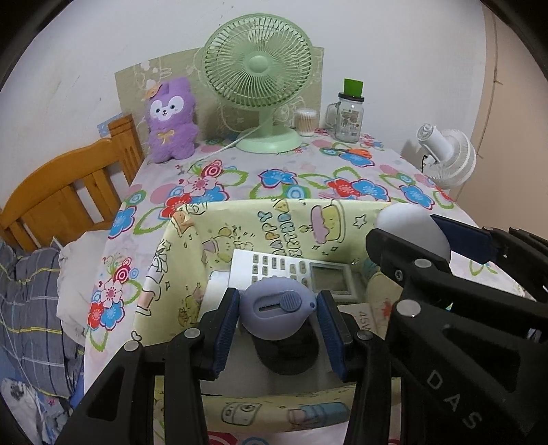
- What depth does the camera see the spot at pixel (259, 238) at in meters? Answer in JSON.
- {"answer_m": 0.186}
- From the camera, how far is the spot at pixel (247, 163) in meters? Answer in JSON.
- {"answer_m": 0.423}
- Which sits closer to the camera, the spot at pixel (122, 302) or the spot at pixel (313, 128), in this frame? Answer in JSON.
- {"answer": "spot at pixel (122, 302)"}
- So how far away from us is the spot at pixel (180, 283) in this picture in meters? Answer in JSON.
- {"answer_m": 0.149}
